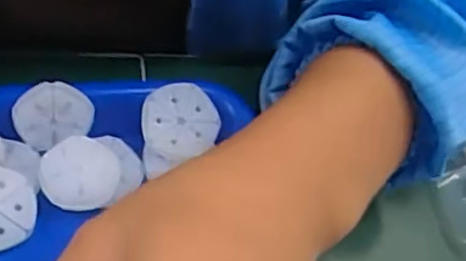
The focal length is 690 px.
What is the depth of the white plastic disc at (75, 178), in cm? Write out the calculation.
Endpoints: (38, 173), (121, 173)
Real size ≈ 3.9 cm
Size in the image = 121 − 38 = 83 px
Distance = focal length × real size / size in the image = 690 × 3.9 / 83 = 32.4 cm
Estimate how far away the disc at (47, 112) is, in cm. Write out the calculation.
Endpoints: (11, 116), (94, 116)
Real size ≈ 4.0 cm
Size in the image = 94 − 11 = 83 px
Distance = focal length × real size / size in the image = 690 × 4.0 / 83 = 33.3 cm
